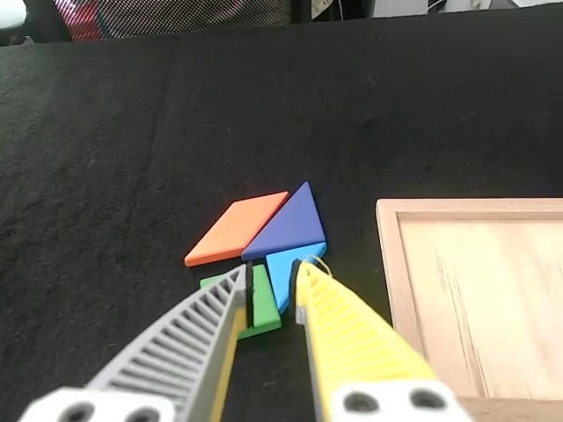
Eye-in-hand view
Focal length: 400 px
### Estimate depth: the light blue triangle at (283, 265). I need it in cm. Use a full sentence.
The distance from the camera to the light blue triangle at (283, 265) is 20.8cm.

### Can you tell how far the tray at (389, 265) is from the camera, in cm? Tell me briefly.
Measured from the camera, the tray at (389, 265) is 21.0cm away.

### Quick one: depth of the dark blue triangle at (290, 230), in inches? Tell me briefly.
The dark blue triangle at (290, 230) sits 8.7in from the camera.

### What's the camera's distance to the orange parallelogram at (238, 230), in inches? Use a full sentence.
Looking through the camera, the orange parallelogram at (238, 230) is about 8.9in away.

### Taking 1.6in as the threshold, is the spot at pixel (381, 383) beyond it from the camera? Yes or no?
yes

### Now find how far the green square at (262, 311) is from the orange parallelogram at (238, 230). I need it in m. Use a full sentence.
The segment joining the orange parallelogram at (238, 230) and the green square at (262, 311) has a length of 0.052m.

